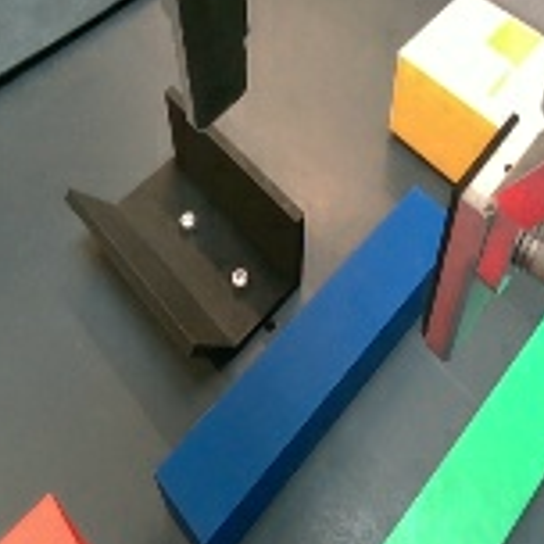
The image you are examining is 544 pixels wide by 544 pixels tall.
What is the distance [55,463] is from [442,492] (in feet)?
0.663

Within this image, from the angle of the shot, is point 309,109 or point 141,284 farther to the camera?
point 309,109

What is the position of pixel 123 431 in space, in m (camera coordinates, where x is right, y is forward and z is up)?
(-0.082, 0.309, -0.067)

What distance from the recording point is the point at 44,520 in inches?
8.64

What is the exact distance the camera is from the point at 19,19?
1.483 ft

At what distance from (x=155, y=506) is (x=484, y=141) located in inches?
10.09

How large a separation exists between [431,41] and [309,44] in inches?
4.68

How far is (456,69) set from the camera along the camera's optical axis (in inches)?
14.34

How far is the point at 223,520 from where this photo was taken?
0.248 m

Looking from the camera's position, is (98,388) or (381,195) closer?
(98,388)

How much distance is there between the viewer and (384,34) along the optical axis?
1.549 ft

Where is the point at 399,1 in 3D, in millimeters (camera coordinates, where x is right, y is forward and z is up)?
(112, 494, 177)

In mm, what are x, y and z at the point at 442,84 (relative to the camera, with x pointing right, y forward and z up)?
(109, 359, 90)

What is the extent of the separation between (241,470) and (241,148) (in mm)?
206

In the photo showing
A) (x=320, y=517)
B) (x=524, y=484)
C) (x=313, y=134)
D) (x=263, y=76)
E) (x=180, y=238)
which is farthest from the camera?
(x=263, y=76)

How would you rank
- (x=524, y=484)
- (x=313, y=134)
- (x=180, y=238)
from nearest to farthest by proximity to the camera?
(x=524, y=484) < (x=180, y=238) < (x=313, y=134)

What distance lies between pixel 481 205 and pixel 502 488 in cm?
17.6

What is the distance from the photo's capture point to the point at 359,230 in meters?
0.373

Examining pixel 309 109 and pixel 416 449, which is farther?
pixel 309 109

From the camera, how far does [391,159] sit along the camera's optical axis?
0.403 metres

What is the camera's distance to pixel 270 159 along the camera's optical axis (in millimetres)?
406

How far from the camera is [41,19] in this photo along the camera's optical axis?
18.08 inches

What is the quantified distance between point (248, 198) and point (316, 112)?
115 millimetres
